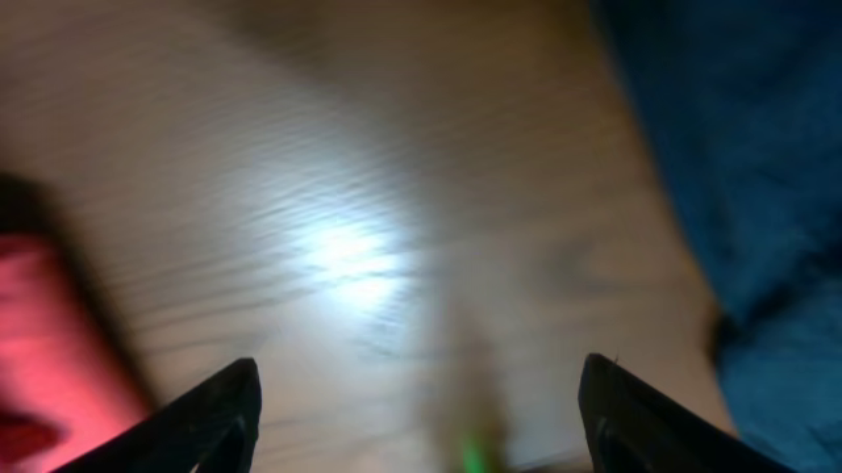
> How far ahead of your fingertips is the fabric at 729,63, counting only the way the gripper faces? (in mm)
86 millimeters
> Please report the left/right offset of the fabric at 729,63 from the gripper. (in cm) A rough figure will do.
11 centimeters right
